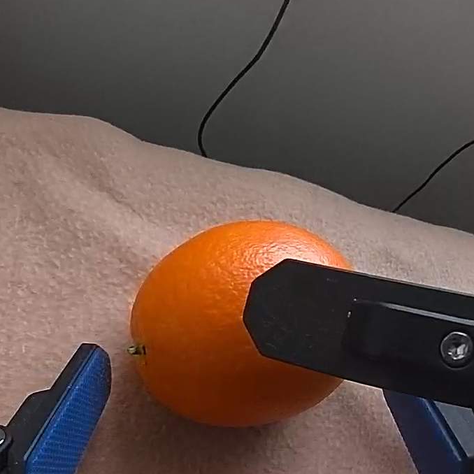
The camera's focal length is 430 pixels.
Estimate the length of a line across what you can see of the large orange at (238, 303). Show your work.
True size: about 5.8 cm
Edge pixels: (229, 426), (245, 221)
Size in the image = sqrt((245 - 229)^2 + (426 - 221)^2) = 206 px
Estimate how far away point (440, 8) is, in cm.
27.4
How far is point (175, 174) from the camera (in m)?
0.188
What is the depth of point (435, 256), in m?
0.248
